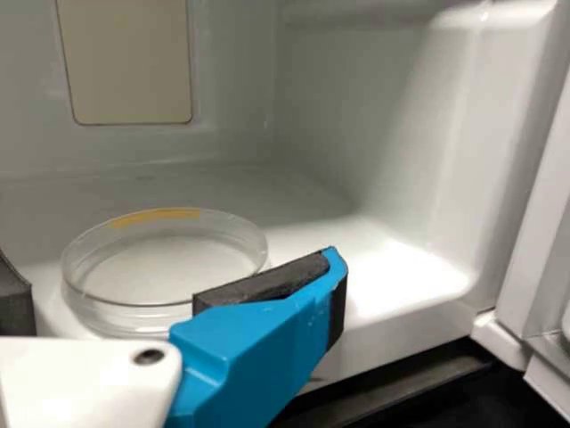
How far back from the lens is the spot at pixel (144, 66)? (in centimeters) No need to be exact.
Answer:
Around 35 cm.
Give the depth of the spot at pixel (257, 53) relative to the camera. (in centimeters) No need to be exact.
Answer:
Around 38 cm.
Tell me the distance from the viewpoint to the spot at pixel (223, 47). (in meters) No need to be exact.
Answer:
Around 0.37 m.
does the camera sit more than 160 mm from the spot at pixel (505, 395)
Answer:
Yes.
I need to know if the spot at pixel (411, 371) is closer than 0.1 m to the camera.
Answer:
No.
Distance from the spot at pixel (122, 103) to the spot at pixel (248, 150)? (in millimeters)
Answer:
Around 124 mm.
